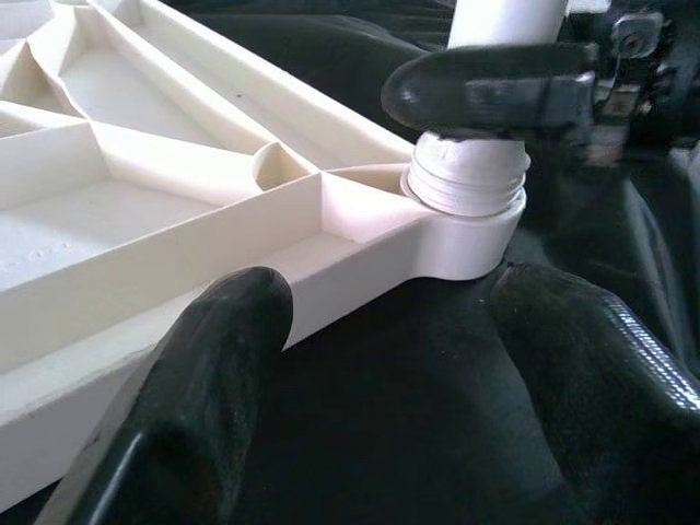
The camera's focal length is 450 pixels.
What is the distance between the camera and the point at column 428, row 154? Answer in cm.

15.5

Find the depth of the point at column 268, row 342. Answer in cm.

8.1

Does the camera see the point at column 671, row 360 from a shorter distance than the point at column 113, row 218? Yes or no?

Yes

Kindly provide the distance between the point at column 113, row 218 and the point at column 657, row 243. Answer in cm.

24.5

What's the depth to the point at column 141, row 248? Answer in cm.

12.5

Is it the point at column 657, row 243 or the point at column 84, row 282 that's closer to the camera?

point at column 84, row 282

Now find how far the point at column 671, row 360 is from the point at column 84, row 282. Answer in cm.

13.0

